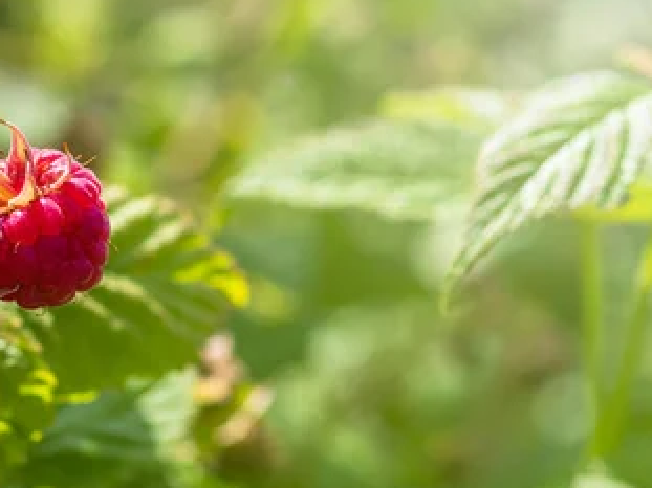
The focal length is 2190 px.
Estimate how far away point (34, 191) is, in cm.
25.0
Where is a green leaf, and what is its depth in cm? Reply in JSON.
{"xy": [55, 342], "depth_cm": 29.0}
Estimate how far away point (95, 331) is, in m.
0.292
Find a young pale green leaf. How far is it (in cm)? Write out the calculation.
Location: (372, 170)
Edge pixels: (231, 187), (472, 162)
Span in pixels = sqrt((472 - 231)**2 + (187 - 162)**2) = 242 px
Physical span ~ 4.0 cm
Depth = focal length * physical span / span in pixels = 2190 * 4.0 / 242 = 36.2 cm
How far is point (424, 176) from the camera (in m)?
0.356
